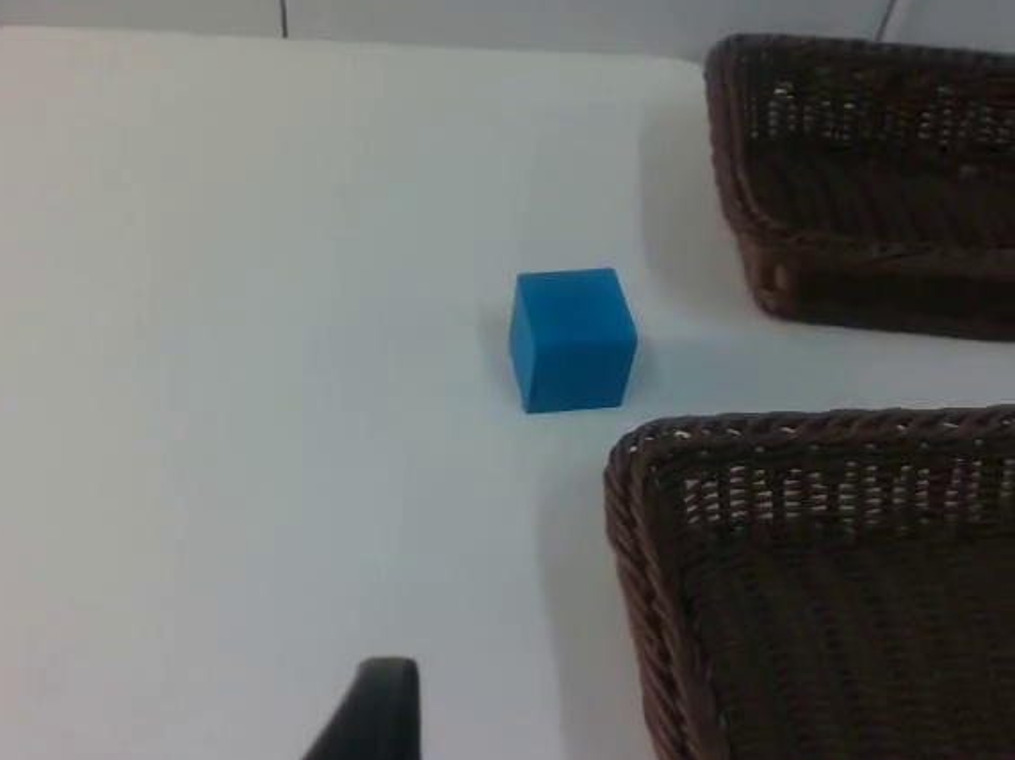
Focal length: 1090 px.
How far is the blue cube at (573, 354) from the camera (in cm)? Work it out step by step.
Real size ~ 6.7 cm
Edges: (569, 272), (577, 410)
Size in the image = sqrt((577 - 569)**2 + (410 - 272)**2) = 138 px
Distance = focal length * real size / size in the image = 1090 * 6.7 / 138 = 52.9 cm
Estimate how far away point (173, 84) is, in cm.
70.0
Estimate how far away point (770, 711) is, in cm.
42.9
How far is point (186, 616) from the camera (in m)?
0.453
